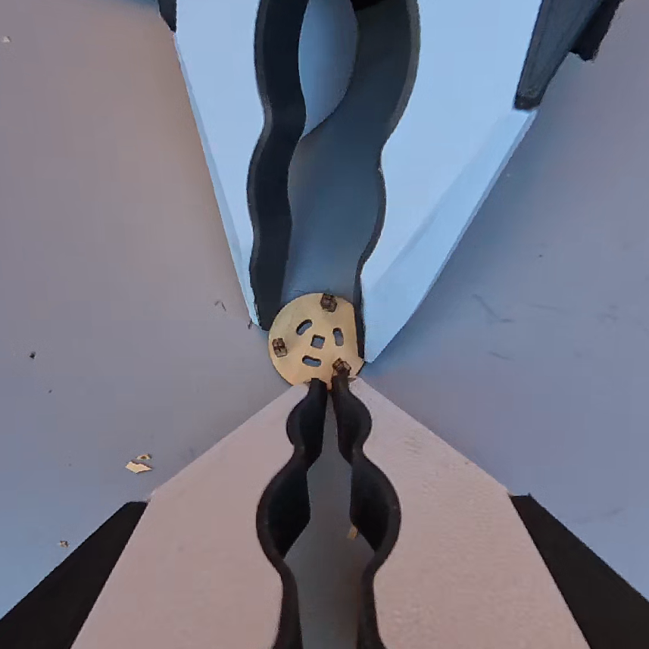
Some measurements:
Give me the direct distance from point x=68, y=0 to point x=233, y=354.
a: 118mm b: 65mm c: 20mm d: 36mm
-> a
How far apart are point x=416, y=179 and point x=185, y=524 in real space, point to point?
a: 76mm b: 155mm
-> a
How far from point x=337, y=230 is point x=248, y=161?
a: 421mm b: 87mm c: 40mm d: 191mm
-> c
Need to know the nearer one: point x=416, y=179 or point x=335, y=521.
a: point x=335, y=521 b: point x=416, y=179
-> b
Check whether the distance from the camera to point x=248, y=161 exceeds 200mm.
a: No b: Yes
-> a
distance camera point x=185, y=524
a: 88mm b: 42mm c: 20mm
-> a
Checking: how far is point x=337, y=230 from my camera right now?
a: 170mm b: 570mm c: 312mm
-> a
